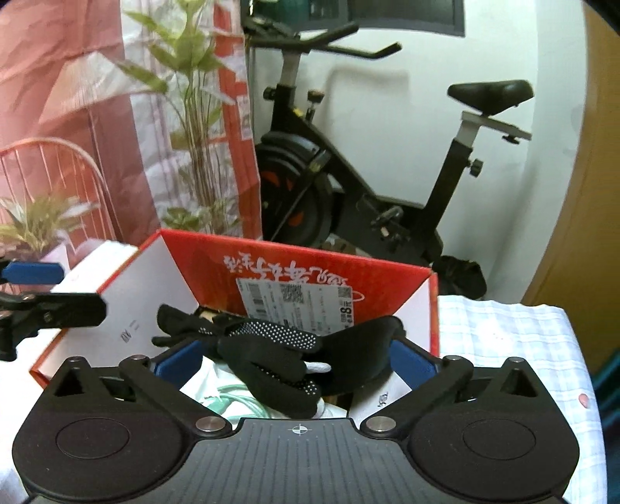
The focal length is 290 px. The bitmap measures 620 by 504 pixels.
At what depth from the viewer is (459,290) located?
38.38 inches

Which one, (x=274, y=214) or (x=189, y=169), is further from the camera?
(x=274, y=214)

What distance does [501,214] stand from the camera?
89.3 centimetres

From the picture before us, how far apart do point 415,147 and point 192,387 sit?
3.486ft

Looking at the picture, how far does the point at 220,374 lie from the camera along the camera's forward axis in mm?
242

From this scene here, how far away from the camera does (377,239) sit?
0.990 metres

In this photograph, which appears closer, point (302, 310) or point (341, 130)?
point (302, 310)

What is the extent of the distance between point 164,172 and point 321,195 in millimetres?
531

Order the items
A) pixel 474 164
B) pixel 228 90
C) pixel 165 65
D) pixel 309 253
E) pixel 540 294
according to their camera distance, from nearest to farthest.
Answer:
pixel 309 253 < pixel 540 294 < pixel 165 65 < pixel 474 164 < pixel 228 90

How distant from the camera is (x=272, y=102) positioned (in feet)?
3.058

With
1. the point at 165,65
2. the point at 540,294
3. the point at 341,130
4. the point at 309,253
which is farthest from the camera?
the point at 341,130

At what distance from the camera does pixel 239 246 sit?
290mm

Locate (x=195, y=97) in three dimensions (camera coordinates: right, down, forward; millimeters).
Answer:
(-272, -464, 634)

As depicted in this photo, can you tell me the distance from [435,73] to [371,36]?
27.7 cm

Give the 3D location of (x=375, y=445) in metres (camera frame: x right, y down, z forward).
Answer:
(0.016, 0.035, 0.050)

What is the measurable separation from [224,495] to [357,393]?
239mm

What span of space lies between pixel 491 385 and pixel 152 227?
77.7 cm

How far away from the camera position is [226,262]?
30.9 centimetres

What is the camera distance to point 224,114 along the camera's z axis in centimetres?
73.9

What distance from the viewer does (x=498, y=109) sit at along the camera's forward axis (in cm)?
48.0

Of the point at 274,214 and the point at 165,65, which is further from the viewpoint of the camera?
the point at 274,214

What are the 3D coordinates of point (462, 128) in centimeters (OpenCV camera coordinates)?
(43.7, -37.7, 60.4)

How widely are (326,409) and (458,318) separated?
0.797 ft
